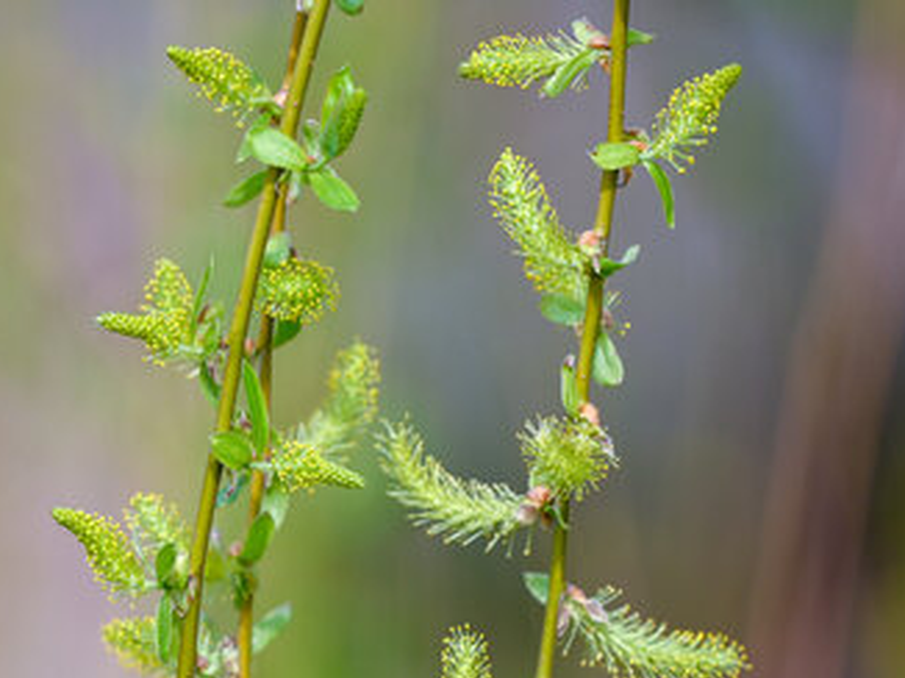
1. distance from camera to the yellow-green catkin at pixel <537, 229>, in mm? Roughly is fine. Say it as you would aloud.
two hundred ninety-four millimetres
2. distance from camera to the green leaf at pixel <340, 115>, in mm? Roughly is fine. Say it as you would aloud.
two hundred ninety-eight millimetres
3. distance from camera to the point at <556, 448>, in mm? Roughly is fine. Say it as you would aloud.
two hundred ninety-six millimetres
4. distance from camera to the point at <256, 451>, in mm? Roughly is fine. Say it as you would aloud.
three hundred five millimetres
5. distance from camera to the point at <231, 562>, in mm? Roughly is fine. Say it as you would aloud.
three hundred twenty-five millimetres
